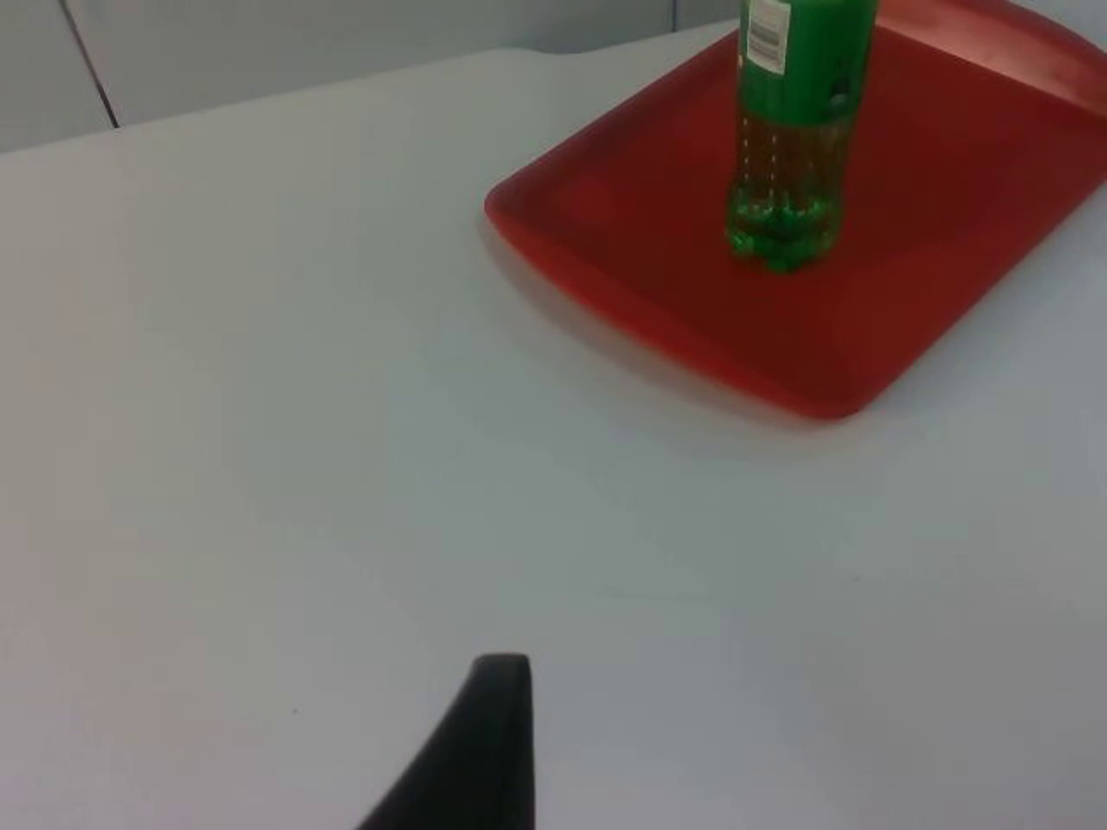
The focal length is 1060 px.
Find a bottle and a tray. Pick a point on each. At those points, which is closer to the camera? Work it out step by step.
Bottle: pixel (801, 47), depth ≈ 47.5 cm
Tray: pixel (981, 121), depth ≈ 66.3 cm
Depths: 47.5 < 66.3
Closer: bottle
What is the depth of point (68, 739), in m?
0.427
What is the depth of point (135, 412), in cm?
54.1
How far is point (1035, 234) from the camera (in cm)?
58.3
